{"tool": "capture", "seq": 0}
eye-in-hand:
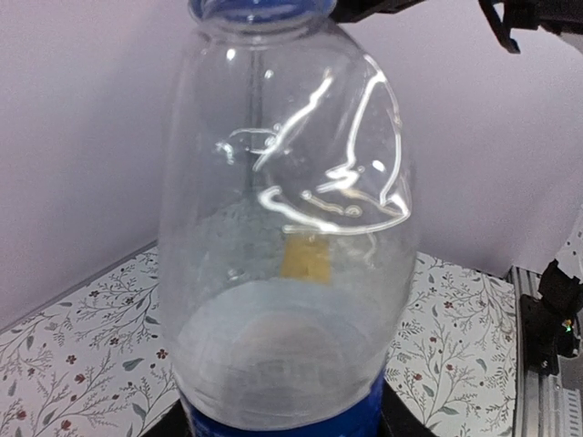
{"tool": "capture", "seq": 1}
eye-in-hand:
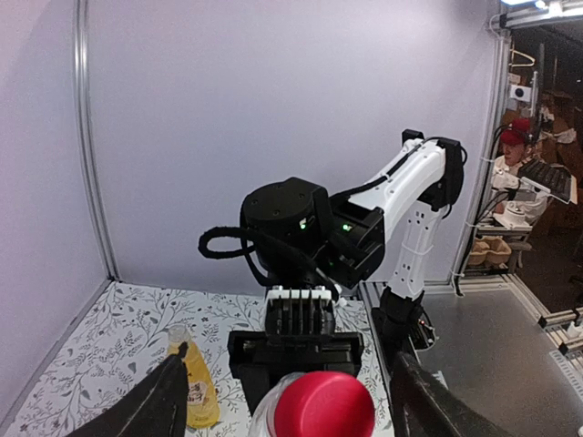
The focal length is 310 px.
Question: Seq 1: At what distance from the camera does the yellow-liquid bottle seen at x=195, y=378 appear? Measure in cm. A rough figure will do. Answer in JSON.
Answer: {"answer_cm": 38}

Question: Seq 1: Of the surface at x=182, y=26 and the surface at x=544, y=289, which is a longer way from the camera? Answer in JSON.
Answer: {"answer": "surface at x=544, y=289"}

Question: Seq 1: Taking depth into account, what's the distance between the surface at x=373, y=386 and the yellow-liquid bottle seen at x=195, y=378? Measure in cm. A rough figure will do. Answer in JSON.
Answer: {"answer_cm": 34}

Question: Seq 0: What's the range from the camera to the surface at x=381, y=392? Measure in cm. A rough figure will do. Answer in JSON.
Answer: {"answer_cm": 7}

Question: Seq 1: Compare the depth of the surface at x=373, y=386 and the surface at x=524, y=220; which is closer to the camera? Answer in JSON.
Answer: {"answer": "surface at x=373, y=386"}

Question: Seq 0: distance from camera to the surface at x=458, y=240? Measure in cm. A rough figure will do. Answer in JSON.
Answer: {"answer_cm": 65}

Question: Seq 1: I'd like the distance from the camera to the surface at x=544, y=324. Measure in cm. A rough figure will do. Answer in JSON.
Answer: {"answer_cm": 62}

